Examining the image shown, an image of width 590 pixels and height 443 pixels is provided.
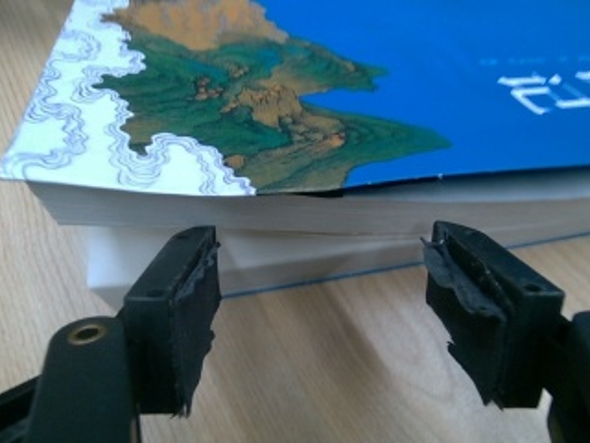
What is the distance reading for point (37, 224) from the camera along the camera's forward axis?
135mm

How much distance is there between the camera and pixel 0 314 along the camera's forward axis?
11.9cm

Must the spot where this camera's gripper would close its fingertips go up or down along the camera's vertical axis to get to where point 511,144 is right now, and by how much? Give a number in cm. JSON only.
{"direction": "up", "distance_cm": 2.8}

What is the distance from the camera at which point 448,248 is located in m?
0.091

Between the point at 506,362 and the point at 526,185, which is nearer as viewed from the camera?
the point at 506,362

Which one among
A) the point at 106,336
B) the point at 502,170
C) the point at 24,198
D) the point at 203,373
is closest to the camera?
the point at 106,336

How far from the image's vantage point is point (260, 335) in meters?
0.123

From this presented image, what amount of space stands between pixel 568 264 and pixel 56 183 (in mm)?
162

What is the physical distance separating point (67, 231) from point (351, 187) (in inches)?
4.01

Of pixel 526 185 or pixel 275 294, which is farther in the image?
pixel 275 294

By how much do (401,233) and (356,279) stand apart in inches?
1.36

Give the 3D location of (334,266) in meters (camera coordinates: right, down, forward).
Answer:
(0.012, 0.014, 0.127)

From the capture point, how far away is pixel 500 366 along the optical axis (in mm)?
70

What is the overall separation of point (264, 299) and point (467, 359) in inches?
2.59

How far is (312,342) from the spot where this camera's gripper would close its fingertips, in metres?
0.031

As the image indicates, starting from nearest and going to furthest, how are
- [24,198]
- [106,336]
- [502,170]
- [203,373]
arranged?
[106,336] < [502,170] < [203,373] < [24,198]

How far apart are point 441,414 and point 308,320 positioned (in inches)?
1.85

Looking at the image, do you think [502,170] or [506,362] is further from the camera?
[502,170]

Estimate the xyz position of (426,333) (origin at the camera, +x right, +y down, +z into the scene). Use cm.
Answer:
(4.2, 3.6, 12.8)

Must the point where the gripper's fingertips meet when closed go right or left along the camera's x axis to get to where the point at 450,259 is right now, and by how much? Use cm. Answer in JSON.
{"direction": "right", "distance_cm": 2.7}

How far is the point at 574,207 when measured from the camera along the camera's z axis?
0.128m

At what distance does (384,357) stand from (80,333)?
8.9 centimetres

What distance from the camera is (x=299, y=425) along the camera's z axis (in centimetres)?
11.2

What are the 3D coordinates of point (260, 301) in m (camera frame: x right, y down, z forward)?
(-0.011, 0.026, 0.128)

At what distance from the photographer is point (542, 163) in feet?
0.357

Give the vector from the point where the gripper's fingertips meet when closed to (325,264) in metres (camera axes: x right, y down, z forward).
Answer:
(0.002, 0.004, 0.007)

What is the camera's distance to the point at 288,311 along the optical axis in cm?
12.7
